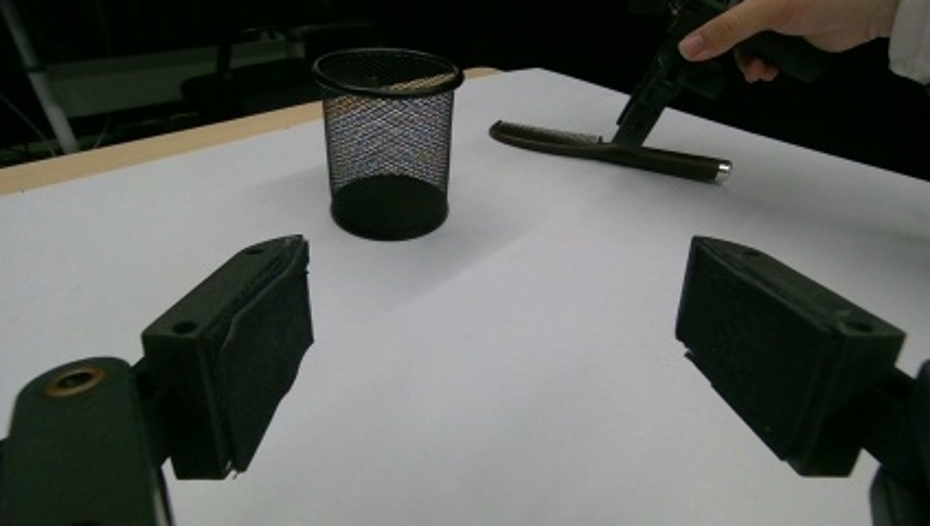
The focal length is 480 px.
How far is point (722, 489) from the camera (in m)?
0.193
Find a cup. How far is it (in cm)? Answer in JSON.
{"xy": [391, 123], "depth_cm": 26.6}
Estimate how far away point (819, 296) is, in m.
0.078
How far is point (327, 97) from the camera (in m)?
0.270
